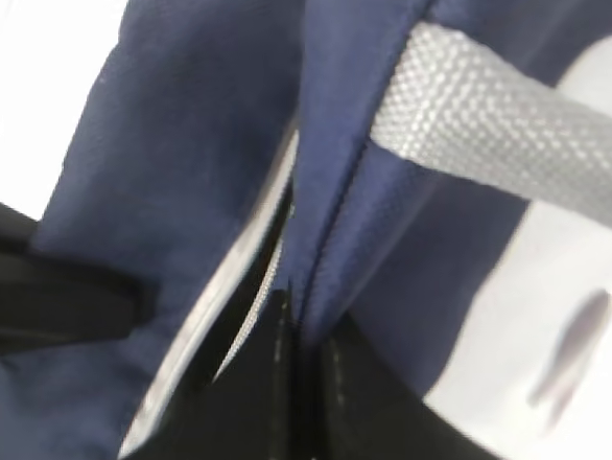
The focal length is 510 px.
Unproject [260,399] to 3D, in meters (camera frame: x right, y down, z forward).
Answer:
(-0.007, 0.025, 0.076)

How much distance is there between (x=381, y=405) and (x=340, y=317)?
27 mm

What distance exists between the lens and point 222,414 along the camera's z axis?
72 millimetres

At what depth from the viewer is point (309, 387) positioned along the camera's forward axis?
9.9 cm

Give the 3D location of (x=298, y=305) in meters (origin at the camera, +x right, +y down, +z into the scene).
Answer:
(-0.002, 0.015, 0.104)

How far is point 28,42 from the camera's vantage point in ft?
2.07

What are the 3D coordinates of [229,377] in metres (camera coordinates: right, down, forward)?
(-0.012, 0.023, 0.082)

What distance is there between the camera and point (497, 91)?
0.255ft

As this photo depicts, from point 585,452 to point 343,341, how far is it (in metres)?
0.26

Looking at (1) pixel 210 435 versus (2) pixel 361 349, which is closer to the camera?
(1) pixel 210 435

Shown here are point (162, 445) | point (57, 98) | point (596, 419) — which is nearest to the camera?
point (162, 445)

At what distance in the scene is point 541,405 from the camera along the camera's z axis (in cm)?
29.5

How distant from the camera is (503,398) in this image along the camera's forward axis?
302mm

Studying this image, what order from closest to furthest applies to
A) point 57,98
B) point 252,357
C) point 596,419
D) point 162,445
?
1. point 162,445
2. point 252,357
3. point 596,419
4. point 57,98

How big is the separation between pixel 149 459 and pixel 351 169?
0.05 m

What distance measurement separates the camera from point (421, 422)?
69mm

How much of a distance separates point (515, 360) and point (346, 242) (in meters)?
0.25

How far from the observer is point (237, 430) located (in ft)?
0.22

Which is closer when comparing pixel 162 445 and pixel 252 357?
pixel 162 445

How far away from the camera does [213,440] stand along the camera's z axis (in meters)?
0.07

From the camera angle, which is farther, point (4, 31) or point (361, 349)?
point (4, 31)

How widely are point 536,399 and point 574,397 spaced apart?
0.78 inches
